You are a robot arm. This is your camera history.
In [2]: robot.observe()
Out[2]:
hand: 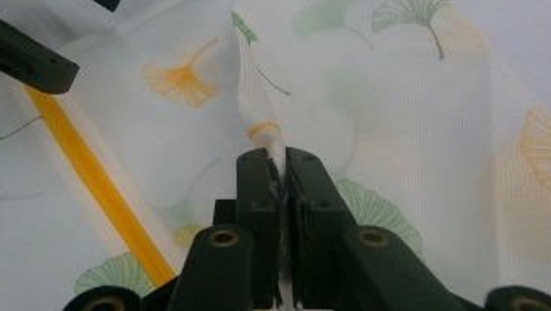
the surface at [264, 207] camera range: 0.084 m
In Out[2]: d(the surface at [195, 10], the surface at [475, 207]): 0.222 m
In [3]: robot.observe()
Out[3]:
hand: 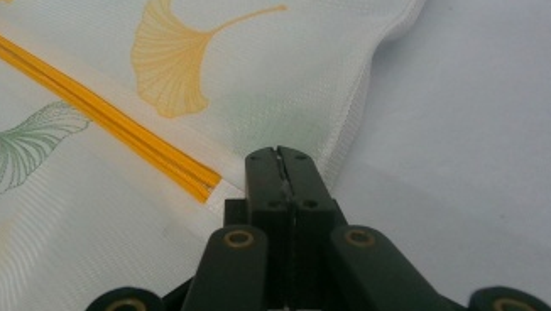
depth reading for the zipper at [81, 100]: 0.142 m
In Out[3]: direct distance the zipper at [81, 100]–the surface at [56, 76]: 0.023 m
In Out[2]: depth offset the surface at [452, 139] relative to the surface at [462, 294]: 0.046 m
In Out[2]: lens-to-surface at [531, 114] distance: 0.226 m
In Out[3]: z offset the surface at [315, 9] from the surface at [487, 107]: 0.024 m
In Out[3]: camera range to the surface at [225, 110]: 0.110 m
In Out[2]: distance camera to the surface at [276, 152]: 0.124 m
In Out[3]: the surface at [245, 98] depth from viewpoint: 0.109 m
